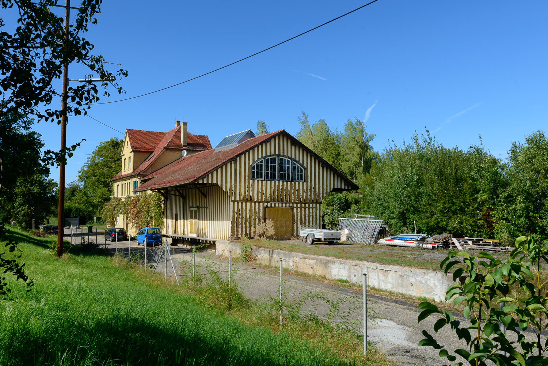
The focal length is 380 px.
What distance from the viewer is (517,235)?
71.5ft

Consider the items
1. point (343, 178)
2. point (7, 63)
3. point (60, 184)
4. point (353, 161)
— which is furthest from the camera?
point (353, 161)

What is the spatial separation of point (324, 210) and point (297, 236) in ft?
22.8

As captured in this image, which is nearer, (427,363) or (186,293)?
(427,363)

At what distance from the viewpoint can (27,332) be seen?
4770mm

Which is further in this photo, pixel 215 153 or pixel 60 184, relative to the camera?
pixel 215 153

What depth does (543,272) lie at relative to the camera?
11.2 metres

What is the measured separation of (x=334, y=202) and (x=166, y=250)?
77.8ft

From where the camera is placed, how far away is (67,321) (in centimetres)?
534

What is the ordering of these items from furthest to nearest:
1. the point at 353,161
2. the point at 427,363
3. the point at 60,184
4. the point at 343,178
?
the point at 353,161 > the point at 343,178 > the point at 60,184 > the point at 427,363

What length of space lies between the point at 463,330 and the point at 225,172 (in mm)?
22377

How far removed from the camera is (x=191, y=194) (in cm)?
2953

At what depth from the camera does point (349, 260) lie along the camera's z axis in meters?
13.8

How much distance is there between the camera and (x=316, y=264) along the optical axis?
49.4ft

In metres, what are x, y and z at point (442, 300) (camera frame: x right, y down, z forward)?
(4.62, 3.22, 10.42)

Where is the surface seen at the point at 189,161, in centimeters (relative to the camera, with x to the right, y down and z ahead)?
(-783, -199, 3506)

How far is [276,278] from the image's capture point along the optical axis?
49.1 feet

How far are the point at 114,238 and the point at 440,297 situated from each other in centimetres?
3298

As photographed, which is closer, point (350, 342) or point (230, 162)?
point (350, 342)

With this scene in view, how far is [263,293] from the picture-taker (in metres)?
11.6

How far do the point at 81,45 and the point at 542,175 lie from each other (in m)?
29.8

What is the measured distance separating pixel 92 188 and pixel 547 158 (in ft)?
190

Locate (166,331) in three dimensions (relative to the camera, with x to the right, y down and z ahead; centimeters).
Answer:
(-162, 224, 574)
